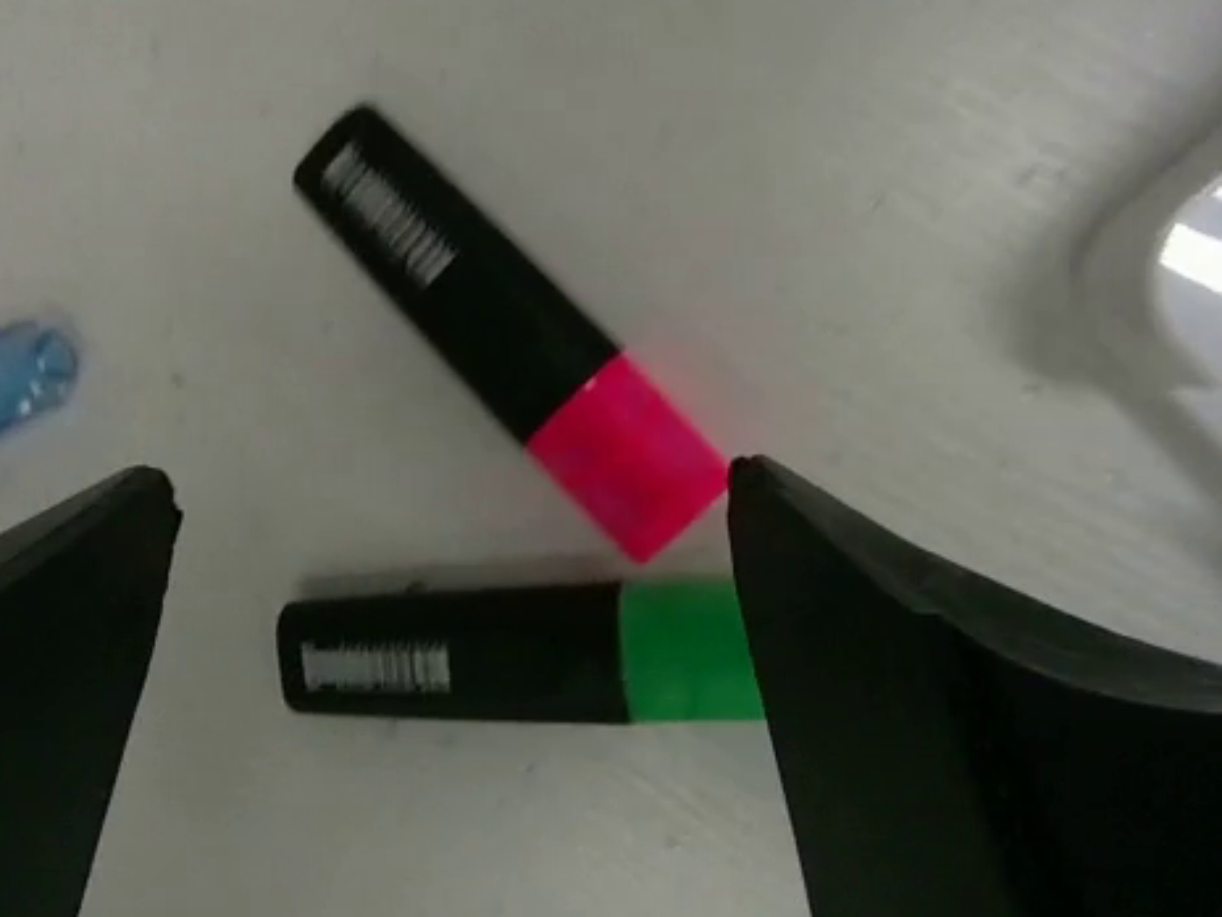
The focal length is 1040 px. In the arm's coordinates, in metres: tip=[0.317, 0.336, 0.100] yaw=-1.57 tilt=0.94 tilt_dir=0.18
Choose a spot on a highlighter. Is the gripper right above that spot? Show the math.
Highlighter: at (524, 348)
Going straight down, the gripper lands at: (528, 459)
Error right in the image ≈ 0.000 m
Error up in the image ≈ 0.021 m
Image right, in the arm's axes = (cos(yaw), sin(yaw)) = (cos(-1.57), sin(-1.57)) = (0.001, -1.000)
Image up, in the arm's axes = (-sin(yaw), cos(yaw)) = (1.000, 0.001)
Move = error right * image right + error up * image up = 0.000 * (0.001, -1.000) + 0.021 * (1.000, 0.001) = (0.021, 0.000) m
New position = tip + move = (0.317, 0.336) + (0.021, 0.000) = (0.338, 0.336) m
Distance to move = sqrt(0.021^2 + 0.000^2) = 0.021 m
Lined up (within 0.02 m)? 0.021 >= 0.02, so no
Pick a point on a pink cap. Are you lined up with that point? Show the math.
Pink cap: at (618, 445)
Going straight down, the gripper lands at: (528, 459)
Error right in the image ≈ 0.018 m
Error up in the image ≈ 0.003 m
Image right, in the arm's axes = (cos(yaw), sin(yaw)) = (cos(-1.57), sin(-1.57)) = (0.001, -1.000)
Image up, in the arm's axes = (-sin(yaw), cos(yaw)) = (1.000, 0.001)
Move = error right * image right + error up * image up = 0.018 * (0.001, -1.000) + 0.003 * (1.000, 0.001) = (0.003, -0.018) m
New position = tip + move = (0.317, 0.336) + (0.003, -0.018) = (0.320, 0.318) m
Distance to move = sqrt(0.003^2 + (-0.018)^2) = 0.018 m
Lined up (within 0.02 m)? 0.018 < 0.02, so yes
